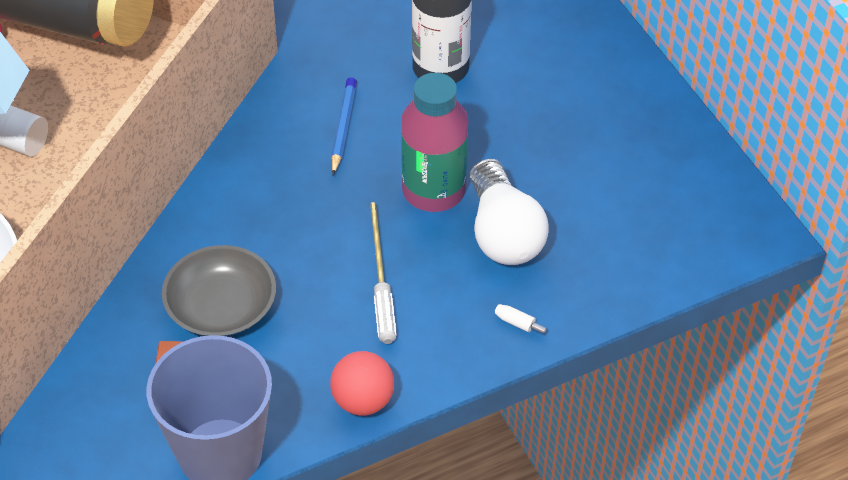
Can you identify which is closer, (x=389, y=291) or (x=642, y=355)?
(x=389, y=291)

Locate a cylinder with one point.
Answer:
(23, 131)

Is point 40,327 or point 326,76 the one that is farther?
point 326,76

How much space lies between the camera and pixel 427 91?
1.21 m

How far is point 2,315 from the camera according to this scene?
110.3 centimetres

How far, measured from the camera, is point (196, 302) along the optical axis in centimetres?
122.1

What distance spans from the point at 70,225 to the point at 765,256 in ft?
1.62

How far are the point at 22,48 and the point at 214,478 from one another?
44.5cm

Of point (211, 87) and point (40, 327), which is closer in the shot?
point (40, 327)

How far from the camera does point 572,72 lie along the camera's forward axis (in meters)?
1.37

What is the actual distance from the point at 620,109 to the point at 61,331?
0.46 meters

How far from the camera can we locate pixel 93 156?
1.15 metres

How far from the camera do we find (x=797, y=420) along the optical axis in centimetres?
142.7

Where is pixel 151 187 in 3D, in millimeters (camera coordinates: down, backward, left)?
(-38, -1247, 196)

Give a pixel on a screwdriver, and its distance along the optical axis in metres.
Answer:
[382, 292], 1.217 metres

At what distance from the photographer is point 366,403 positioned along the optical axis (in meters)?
1.14

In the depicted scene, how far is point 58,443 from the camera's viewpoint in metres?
1.15

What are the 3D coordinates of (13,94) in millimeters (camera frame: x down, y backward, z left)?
(-100, -1192, 283)

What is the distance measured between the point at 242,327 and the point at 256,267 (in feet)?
0.19
